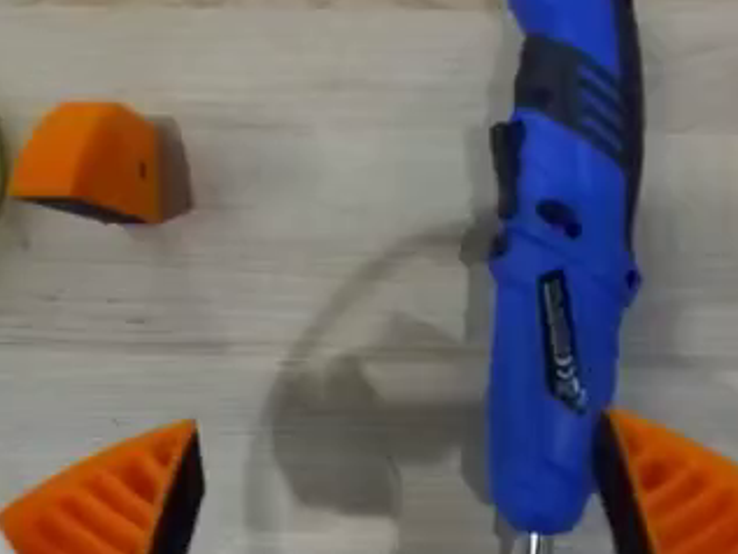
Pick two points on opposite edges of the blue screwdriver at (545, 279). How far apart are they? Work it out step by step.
Real size ~ 5.3 cm
Edges: (491, 278), (636, 281)
Apparent size = sqrt((636 - 491)**2 + (281 - 278)**2) = 145 px
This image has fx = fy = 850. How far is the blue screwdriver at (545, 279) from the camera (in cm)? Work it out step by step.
Depth = focal length * real size / apparent size = 850 * 5.3 / 145 = 31.1 cm
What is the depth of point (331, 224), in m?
0.34
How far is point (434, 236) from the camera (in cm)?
34.1
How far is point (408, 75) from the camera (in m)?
0.34
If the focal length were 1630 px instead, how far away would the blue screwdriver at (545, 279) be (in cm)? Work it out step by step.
Depth = focal length * real size / apparent size = 1630 * 5.3 / 145 = 59.6 cm
